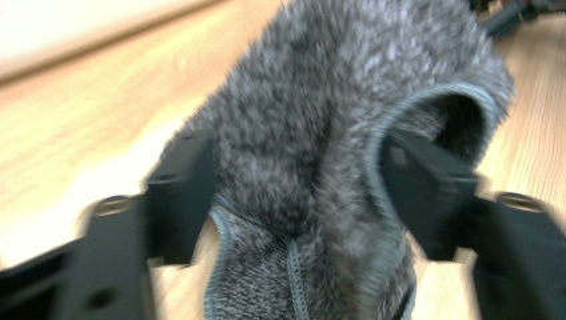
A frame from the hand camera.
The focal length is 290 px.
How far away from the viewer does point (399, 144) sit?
90mm.
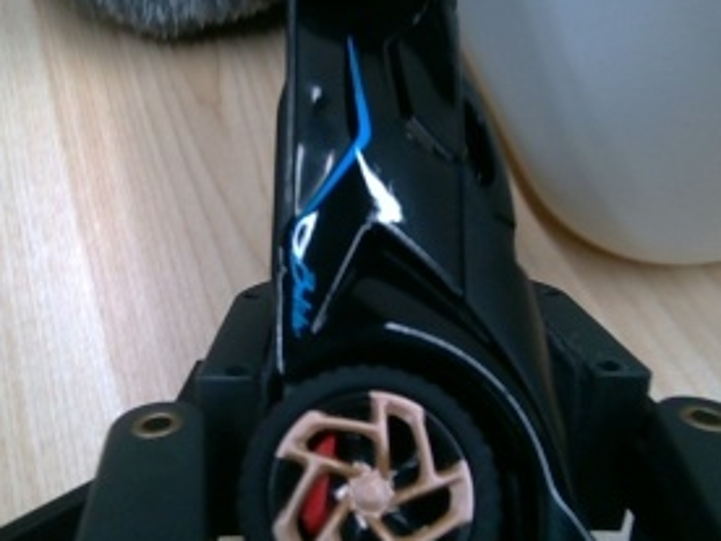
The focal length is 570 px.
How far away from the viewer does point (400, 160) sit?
74mm.
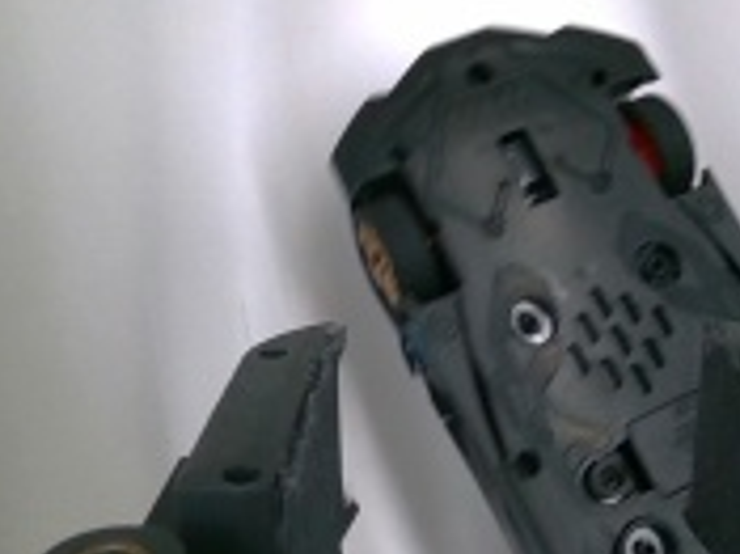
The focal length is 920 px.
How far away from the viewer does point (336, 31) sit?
216mm.
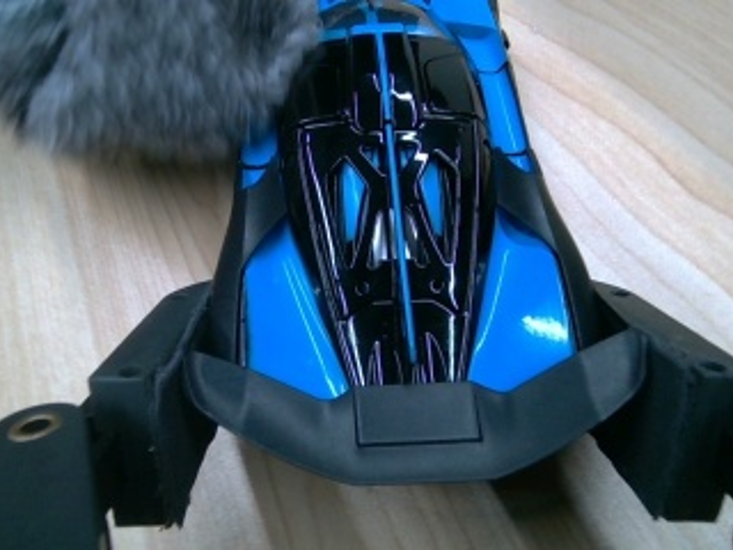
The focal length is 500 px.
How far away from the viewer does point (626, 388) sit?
68mm.
